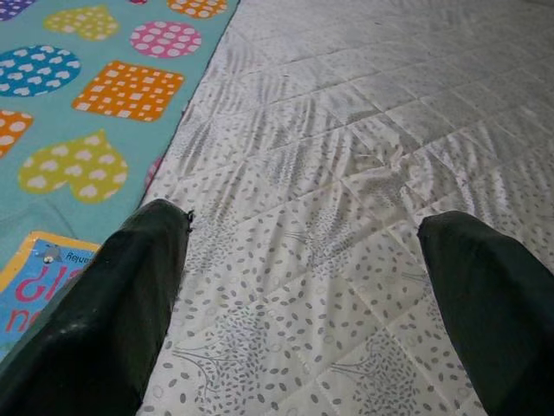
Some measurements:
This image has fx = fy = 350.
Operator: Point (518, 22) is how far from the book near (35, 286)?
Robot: around 128.3 centimeters
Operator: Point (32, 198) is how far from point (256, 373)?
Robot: around 32.7 centimeters
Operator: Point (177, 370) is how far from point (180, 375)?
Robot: around 0.6 centimeters
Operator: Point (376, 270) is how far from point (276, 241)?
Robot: around 12.7 centimeters
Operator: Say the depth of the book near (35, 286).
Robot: around 34.8 centimeters
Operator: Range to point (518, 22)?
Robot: around 100.7 centimeters
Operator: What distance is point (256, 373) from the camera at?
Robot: around 34.2 centimeters
